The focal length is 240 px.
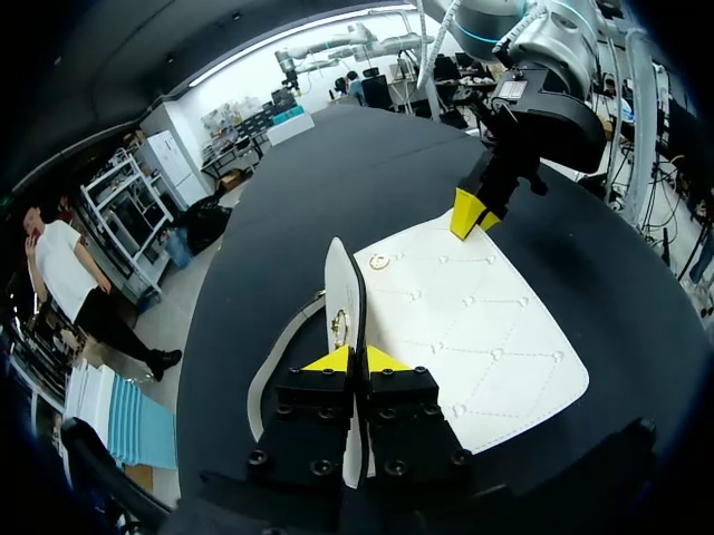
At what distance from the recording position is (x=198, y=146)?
3.955 metres

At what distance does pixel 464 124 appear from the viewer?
1.636 meters

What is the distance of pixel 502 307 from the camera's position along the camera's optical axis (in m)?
0.131

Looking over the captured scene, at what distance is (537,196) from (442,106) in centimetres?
207.4

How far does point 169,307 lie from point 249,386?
2750 millimetres

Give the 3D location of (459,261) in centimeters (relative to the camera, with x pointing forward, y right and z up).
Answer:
(17.0, 7.9, 0.3)

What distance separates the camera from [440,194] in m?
0.343

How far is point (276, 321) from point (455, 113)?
2.166 metres

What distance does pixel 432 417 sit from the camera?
66 millimetres

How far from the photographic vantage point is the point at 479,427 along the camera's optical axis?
9.3cm

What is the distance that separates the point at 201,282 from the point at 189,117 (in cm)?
453.3

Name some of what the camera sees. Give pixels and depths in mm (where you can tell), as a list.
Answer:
- shiny gold metal ring [379,262]
- white quilted leather-like bag [469,323]: 136 mm

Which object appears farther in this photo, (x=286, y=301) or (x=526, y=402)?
(x=286, y=301)

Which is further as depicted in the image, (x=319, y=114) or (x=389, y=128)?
(x=319, y=114)

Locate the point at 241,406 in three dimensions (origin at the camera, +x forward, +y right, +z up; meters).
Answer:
(0.201, -0.125, -0.154)

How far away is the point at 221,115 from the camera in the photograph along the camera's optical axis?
12.756 ft

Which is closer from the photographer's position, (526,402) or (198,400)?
(526,402)

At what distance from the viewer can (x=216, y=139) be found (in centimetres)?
409.2
